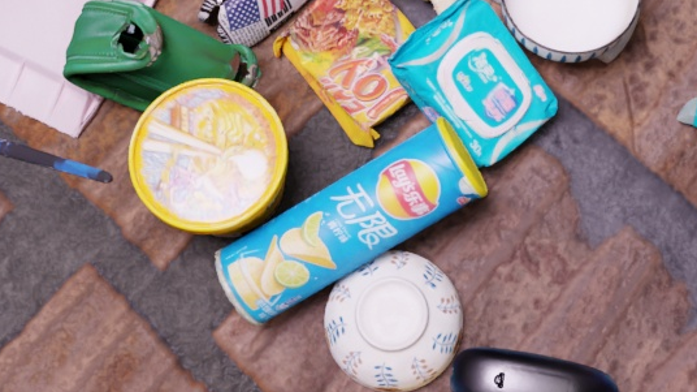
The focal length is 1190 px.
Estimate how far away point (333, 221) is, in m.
0.902
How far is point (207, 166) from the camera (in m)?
0.893
